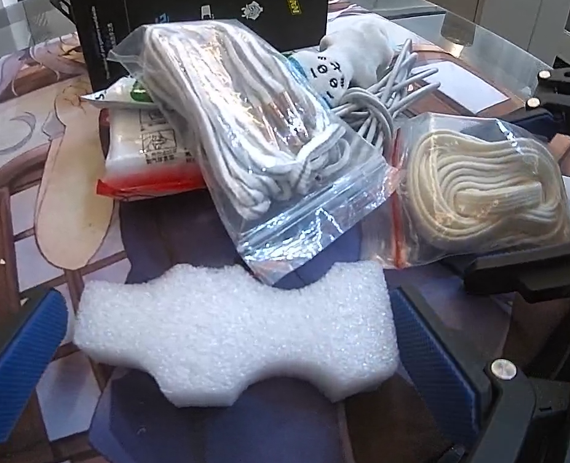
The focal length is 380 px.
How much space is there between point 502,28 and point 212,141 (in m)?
0.88

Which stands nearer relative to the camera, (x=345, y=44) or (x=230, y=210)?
(x=230, y=210)

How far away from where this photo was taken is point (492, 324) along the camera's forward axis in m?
0.13

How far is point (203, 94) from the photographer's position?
12.5cm

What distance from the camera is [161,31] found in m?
0.13

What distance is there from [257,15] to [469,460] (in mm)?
237

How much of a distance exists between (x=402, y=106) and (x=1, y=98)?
10.61 inches

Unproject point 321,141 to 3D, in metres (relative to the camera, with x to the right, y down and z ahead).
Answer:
(0.014, -0.032, 0.133)

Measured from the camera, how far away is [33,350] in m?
0.08

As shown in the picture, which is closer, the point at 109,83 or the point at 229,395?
the point at 229,395

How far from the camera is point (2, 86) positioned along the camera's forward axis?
0.22 meters

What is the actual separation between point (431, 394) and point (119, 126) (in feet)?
0.47

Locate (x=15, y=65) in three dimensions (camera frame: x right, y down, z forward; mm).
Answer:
(-230, -139, 241)

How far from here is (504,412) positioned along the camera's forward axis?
0.06 meters

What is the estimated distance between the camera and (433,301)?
134mm

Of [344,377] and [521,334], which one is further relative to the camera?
[521,334]

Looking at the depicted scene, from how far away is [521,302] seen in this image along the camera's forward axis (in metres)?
0.13

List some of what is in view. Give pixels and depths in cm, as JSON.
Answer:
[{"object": "tissue pack", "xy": [149, 152], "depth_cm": 13.1}, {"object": "black open box", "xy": [205, 10], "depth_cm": 18.5}]
